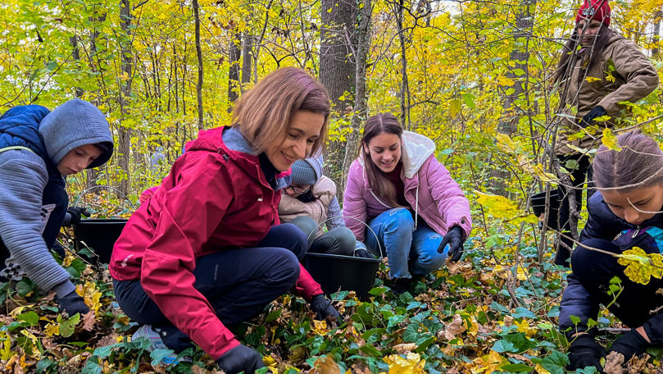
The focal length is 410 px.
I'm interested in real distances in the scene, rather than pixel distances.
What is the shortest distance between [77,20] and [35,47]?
57cm

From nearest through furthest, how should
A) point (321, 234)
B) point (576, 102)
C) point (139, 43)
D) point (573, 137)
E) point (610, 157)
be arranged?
point (610, 157) < point (573, 137) < point (321, 234) < point (576, 102) < point (139, 43)

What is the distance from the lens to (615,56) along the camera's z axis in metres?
2.99

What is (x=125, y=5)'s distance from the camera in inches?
234

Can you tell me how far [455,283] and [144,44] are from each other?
18.4 ft

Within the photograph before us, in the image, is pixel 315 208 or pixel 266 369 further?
pixel 315 208

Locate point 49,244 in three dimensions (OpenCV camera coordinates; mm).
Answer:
(-1673, 338, 2445)

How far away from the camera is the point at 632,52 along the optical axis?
9.52 feet

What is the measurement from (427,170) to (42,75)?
3.62m

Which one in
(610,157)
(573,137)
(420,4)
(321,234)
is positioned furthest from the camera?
(420,4)

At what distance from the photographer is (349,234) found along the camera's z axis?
97.9 inches

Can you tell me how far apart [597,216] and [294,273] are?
1.44 m

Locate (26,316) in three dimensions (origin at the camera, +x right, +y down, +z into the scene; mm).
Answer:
(-1331, 564, 1799)

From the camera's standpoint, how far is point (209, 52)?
344 inches

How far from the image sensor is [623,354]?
1.60 meters

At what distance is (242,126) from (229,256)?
0.57 meters

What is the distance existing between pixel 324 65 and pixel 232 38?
8.24ft

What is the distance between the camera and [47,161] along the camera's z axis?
2.17m

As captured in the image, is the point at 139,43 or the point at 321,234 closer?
the point at 321,234

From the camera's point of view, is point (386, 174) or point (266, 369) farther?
point (386, 174)

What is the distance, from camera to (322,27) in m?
5.40

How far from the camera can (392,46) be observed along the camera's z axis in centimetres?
620

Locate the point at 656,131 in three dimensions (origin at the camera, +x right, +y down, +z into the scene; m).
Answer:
(2.29, -0.39, 2.89)
